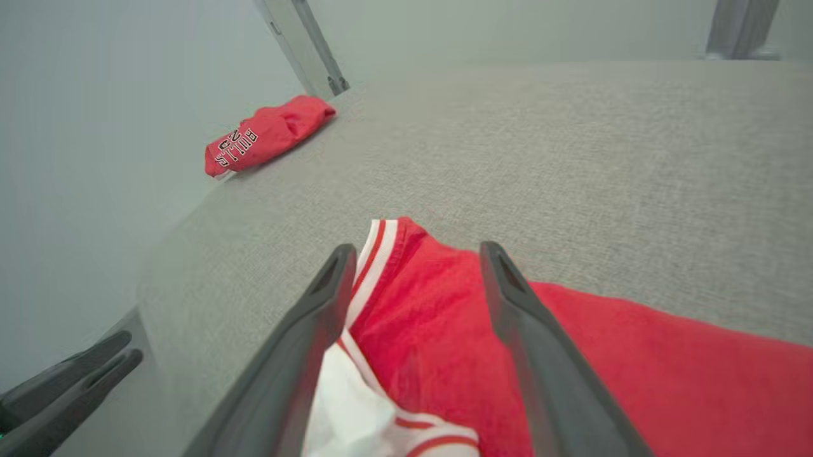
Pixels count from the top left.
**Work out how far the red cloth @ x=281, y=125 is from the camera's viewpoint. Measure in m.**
Approximately 0.412 meters.

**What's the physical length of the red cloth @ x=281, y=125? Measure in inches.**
It comes to about 7.7 inches.

